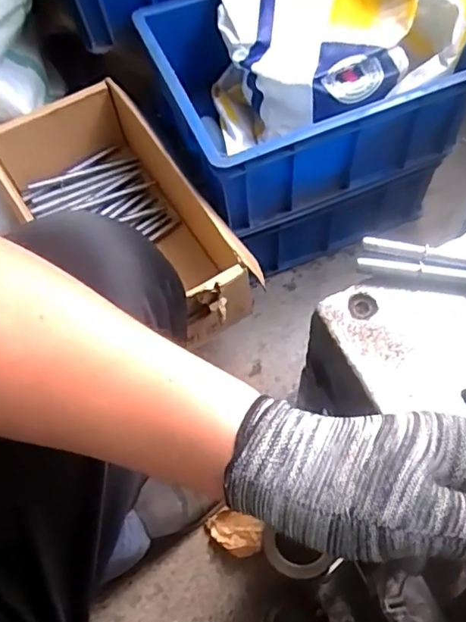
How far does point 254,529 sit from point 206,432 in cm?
54.5

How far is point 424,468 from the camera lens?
0.217 metres

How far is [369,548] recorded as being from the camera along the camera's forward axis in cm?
21.3

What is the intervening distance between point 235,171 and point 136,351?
0.466 meters

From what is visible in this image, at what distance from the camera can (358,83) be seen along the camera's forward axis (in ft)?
2.542

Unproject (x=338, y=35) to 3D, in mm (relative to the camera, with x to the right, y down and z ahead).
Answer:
(150, -361, 803)

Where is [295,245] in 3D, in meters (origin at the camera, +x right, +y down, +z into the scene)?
(0.110, -0.099, 0.941)

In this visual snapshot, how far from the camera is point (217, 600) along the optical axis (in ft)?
2.344

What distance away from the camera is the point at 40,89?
0.926m

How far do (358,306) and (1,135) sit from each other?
62.1 cm

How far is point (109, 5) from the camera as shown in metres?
0.811

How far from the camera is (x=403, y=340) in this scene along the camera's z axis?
1.309 feet

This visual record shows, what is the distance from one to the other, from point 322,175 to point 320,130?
0.078 meters

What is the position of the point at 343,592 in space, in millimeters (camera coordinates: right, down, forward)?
(149, 376, 692)

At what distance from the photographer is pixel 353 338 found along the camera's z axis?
404 millimetres

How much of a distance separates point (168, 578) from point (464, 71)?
2.510 ft

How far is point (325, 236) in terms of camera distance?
0.937 metres

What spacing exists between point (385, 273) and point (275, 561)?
369 mm
